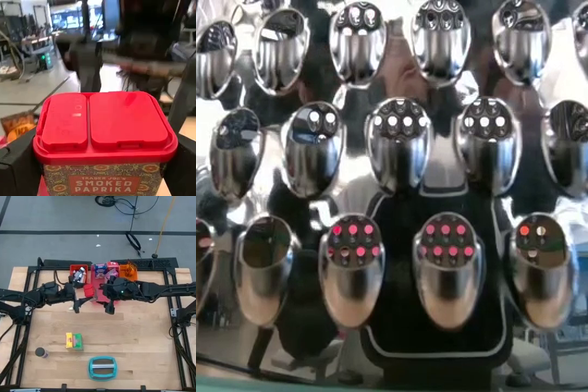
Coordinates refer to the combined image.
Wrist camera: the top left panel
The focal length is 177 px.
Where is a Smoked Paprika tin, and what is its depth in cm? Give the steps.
Location: (105, 135)
Opposite edges: (32, 143), (177, 143)
Span in pixels = 177 − 32 = 145 px
Actual span ≈ 6.3 cm
Distance from the camera = focal length × actual span ÷ span in pixels = 177 × 6.3 ÷ 145 = 7.7 cm
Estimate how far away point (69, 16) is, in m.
5.101
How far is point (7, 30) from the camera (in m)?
4.247
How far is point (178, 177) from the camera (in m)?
0.080
